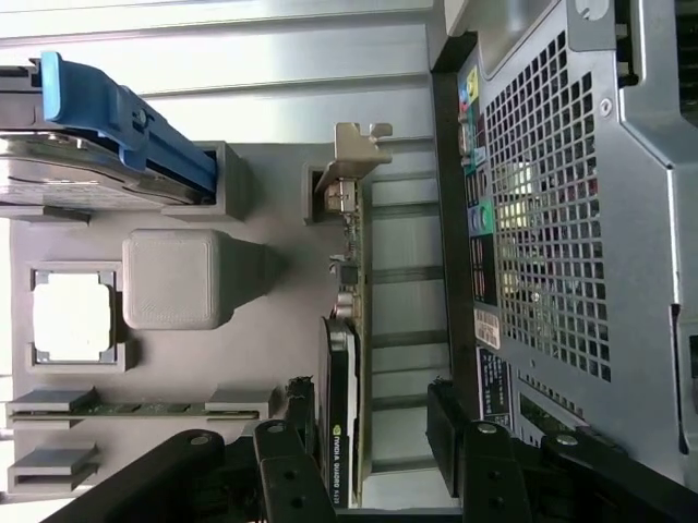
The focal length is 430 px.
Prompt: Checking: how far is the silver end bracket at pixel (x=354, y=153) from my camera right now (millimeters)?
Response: The depth is 140 mm.

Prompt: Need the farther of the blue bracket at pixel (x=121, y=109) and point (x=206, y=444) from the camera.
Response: The blue bracket at pixel (x=121, y=109), I'd say.

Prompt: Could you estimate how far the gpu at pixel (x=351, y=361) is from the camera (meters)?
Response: The gpu at pixel (x=351, y=361) sits about 0.186 m away.

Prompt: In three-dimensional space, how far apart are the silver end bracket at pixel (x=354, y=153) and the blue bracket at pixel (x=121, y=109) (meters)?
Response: I'd say 0.069 m.

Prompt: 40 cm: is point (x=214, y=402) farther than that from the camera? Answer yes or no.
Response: No

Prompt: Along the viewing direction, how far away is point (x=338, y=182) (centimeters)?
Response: Maybe 18.6 cm.

